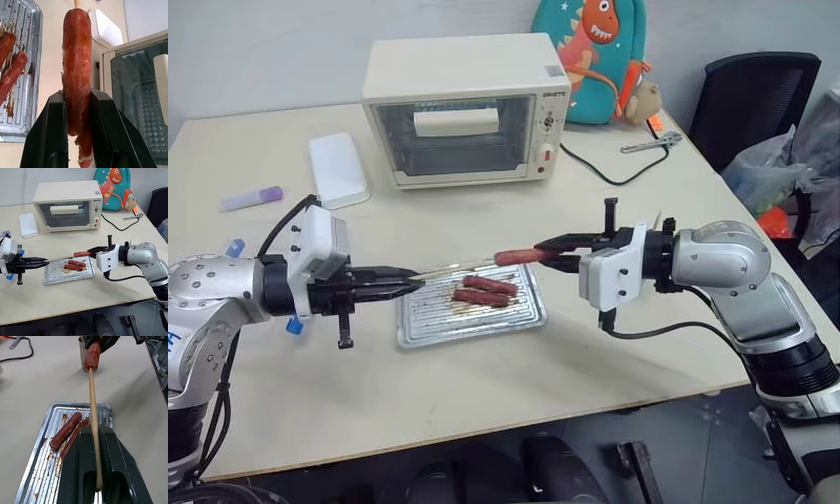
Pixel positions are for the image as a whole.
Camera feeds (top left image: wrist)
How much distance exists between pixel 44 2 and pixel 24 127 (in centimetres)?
23.9

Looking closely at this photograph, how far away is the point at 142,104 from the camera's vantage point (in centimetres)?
37.4

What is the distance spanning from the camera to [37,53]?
270 mm

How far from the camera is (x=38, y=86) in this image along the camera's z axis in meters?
0.258

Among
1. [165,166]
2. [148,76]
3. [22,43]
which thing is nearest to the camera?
[22,43]

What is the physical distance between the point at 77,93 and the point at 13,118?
0.532 feet

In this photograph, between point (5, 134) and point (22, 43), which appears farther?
point (22, 43)

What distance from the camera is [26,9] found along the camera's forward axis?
27.6 cm

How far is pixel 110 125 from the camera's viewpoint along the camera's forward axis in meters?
0.066

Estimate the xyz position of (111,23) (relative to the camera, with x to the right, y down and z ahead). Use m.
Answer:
(0.088, -0.196, 0.578)

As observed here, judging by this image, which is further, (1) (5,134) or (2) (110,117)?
(1) (5,134)

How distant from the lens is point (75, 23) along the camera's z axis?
0.096 metres

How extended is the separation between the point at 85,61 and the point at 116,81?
32.5 centimetres

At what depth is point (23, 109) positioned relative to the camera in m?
0.234

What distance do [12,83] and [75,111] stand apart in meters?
0.146

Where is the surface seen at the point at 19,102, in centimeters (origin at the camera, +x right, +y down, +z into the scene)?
(-8.7, 2.5, 22.9)

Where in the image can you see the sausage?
(76, 53)

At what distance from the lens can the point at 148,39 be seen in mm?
403
